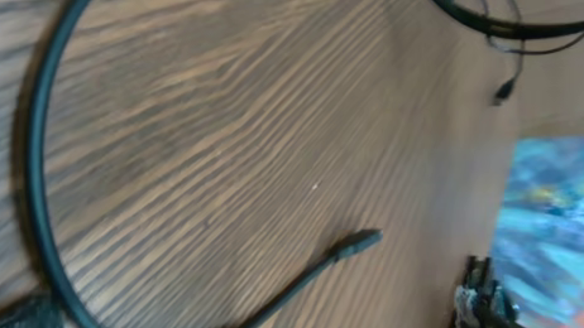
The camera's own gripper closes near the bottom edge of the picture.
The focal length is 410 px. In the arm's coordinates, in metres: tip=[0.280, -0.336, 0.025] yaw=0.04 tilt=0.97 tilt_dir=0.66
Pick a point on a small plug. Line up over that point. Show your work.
Small plug: at (364, 239)
Where the gripper would land: (155, 291)
Offset right in the picture: about 0.136 m
Offset up in the picture: about 0.005 m
Picture right, in the arm's axes = (cos(yaw), sin(yaw)) = (cos(0.04), sin(0.04)) = (0.999, 0.040)
Picture up, in the arm's axes = (-sin(yaw), cos(yaw)) = (-0.040, 0.999)
Move = offset right * picture right + offset up * picture up = 0.136 * (0.999, 0.040) + 0.005 * (-0.040, 0.999) = (0.136, 0.010) m
Target = tip + move = (0.280, -0.336) + (0.136, 0.010) = (0.416, -0.326) m
Distance to move = sqrt(0.136^2 + 0.010^2) = 0.136 m
Lined up before moving (within 0.02 m)? 0.136 >= 0.02, so no
